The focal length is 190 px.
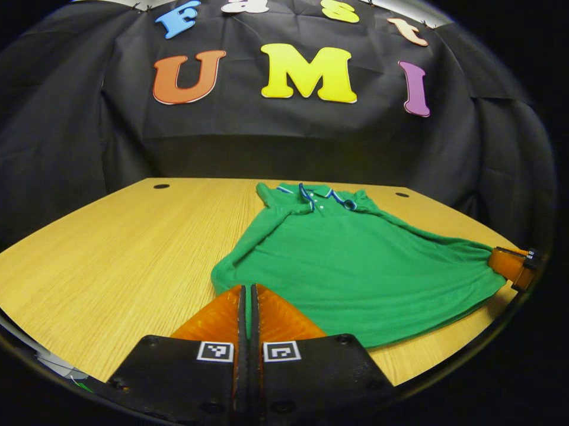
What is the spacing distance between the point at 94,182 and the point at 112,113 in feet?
1.07

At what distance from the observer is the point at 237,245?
210mm

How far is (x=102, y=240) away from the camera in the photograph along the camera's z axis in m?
0.19

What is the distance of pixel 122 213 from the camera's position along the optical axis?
279 millimetres

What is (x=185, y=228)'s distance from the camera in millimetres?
254

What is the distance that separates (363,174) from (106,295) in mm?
746

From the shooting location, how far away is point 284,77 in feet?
1.60

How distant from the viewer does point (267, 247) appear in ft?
0.74

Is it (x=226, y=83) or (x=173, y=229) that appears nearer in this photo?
(x=173, y=229)

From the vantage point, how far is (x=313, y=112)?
54.1cm

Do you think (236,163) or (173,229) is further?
(236,163)

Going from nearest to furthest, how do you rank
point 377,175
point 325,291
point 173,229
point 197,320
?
point 197,320
point 325,291
point 173,229
point 377,175

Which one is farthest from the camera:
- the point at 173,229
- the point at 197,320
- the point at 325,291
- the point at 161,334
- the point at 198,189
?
the point at 198,189

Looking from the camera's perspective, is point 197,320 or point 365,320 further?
point 365,320

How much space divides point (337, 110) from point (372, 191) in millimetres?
329

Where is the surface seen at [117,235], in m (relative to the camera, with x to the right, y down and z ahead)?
(-0.257, 0.041, 0.209)

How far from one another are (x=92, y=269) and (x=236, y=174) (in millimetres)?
502

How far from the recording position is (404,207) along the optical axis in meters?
0.42

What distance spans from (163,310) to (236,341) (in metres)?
0.11

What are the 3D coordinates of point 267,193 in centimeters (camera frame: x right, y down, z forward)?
(-3.5, -4.8, 40.0)

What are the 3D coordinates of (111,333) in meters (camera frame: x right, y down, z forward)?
(-0.136, 0.118, 0.075)

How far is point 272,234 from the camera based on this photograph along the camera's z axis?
0.25m

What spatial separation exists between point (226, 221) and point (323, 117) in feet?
1.68
